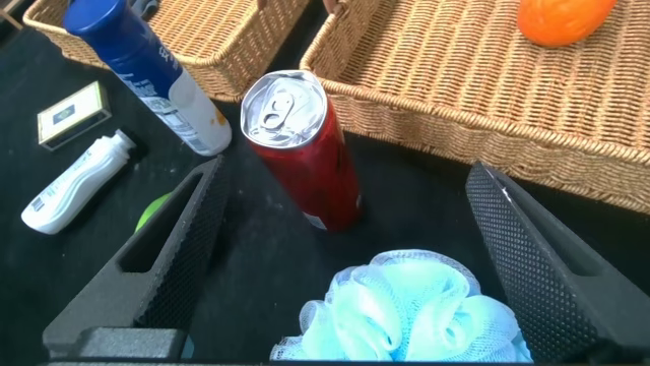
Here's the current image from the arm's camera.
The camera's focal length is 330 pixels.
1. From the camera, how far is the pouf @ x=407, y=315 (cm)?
16.8
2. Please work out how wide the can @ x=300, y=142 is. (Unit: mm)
49
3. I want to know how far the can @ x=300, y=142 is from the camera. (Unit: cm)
17.8
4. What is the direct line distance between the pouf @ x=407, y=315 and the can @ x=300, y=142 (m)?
0.106
